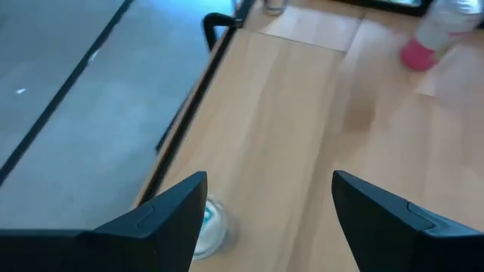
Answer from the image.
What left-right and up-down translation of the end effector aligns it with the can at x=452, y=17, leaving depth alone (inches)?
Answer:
right 11.4 inches / up 3.9 inches
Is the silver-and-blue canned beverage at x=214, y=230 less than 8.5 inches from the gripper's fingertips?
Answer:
yes
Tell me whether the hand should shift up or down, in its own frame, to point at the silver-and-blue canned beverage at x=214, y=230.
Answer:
down
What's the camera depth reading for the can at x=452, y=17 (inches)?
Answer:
approx. 13.8 inches
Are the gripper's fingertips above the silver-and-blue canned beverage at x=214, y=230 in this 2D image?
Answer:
yes
